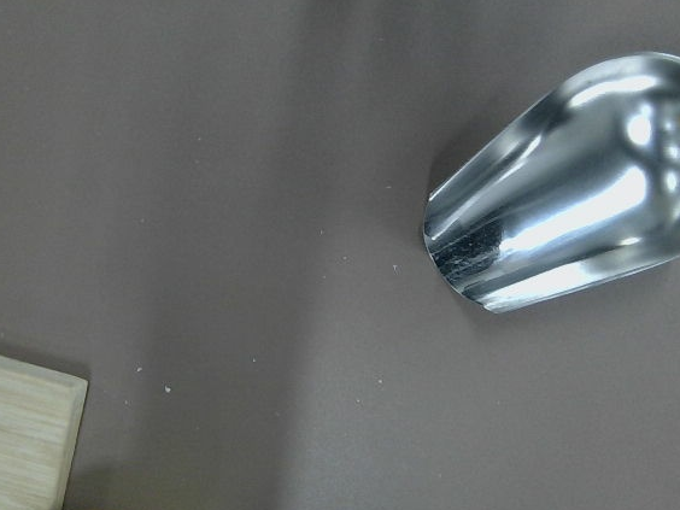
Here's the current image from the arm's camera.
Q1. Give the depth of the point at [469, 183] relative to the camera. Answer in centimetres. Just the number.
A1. 28.0

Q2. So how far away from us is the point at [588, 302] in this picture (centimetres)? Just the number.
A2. 29.8

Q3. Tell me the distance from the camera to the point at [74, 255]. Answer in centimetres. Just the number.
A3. 31.1

